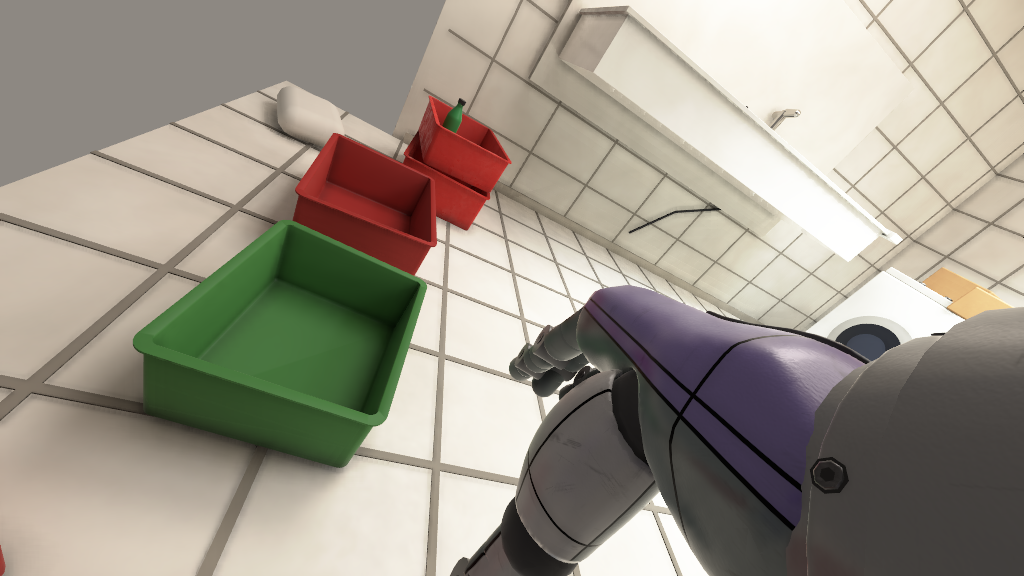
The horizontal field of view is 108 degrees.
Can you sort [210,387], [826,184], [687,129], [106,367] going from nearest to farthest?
[210,387], [106,367], [687,129], [826,184]

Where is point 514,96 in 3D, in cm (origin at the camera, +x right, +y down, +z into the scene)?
(1.4, -103.8, 205.0)

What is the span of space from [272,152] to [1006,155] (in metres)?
4.467

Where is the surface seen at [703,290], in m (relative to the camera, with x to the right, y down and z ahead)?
(1.530, 0.020, 3.022)

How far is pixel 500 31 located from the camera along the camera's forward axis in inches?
73.75

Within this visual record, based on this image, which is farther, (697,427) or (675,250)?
(675,250)

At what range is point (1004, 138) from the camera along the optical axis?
8.323ft

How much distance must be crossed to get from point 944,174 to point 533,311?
330.8cm

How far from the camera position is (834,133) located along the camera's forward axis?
2317mm

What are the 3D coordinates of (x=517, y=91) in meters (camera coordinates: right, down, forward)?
(0.030, -1.059, 2.038)

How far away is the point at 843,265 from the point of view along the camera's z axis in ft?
9.964

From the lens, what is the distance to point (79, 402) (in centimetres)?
53.4

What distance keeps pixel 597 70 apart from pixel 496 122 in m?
0.817

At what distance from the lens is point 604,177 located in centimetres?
237.6

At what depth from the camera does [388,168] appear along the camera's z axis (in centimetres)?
135.0

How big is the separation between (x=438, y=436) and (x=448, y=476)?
84mm

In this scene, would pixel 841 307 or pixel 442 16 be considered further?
pixel 841 307

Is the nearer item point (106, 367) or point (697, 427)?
point (697, 427)

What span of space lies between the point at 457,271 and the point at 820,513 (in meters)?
1.338

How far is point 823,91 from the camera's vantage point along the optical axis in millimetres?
2162

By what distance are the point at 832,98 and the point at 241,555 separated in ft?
10.312

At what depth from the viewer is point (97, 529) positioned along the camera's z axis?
455 mm

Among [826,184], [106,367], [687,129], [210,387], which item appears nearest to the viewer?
[210,387]
